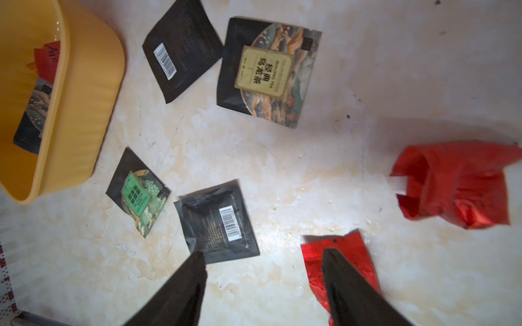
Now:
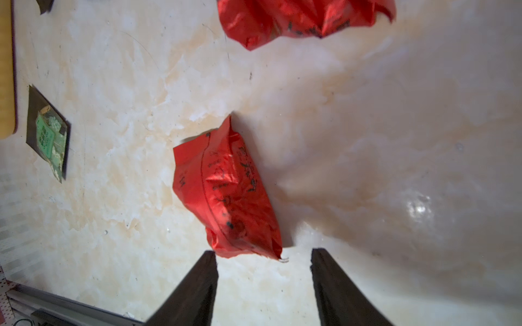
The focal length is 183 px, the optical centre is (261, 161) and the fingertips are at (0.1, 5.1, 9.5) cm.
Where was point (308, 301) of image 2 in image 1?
out of view
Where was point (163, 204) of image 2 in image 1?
[270, 278]
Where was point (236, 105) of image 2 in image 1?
[362, 225]
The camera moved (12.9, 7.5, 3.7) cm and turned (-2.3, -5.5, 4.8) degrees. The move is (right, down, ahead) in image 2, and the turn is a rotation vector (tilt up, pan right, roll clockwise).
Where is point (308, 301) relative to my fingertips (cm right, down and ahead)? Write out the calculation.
Match in image 1: out of view, so can't triangulate
Depth by eye ≈ 12.4 cm
Right of the camera ≈ 3.2 cm
Down from the camera ≈ 8.9 cm
From the fingertips = (right, down, depth) − fingertips = (3.2, 8.9, 12.4) − (0.1, 5.1, 9.5) = (3.1, 3.8, 2.9) cm
Would the fingertips close on that exact spot? no
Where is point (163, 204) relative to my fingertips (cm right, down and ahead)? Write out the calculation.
Match in image 1: (270, 278)
Lens distortion: small
Corrected for the turn = (270, 278) rotated by (2.3, 5.5, -4.8) degrees = (297, 267)
Parallax in x = 297 − 163 = 134 px
Pixels from centre = 297 − 261 = 36 px
Depth = (focal length × move right − pixels from centre × move ahead) ÷ parallax = (183 × 12.9 − 36 × 3.7) ÷ 134 = (2360.7 − 133.2) ÷ 134 = 2227.5 ÷ 134 = 16.6 cm
Right of the camera ≈ -8.9 cm
Down from the camera ≈ 3.7 cm
From the fingertips = (right, down, depth) − fingertips = (-8.9, 3.7, 16.6) − (0.1, 5.1, 9.5) = (-9.0, -1.4, 7.1) cm
Would the fingertips close on that exact spot? no
